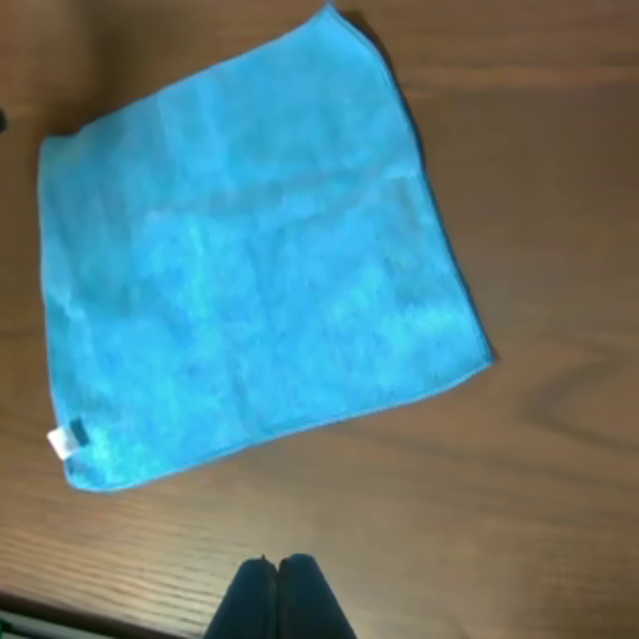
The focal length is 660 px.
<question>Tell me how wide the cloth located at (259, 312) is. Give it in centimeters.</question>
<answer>around 30.0 cm</answer>
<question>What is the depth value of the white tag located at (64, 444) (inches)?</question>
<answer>around 18.8 in</answer>
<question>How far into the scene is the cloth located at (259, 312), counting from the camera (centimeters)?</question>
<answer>around 45.9 cm</answer>
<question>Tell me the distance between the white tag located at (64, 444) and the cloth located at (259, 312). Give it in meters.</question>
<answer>around 0.171 m</answer>
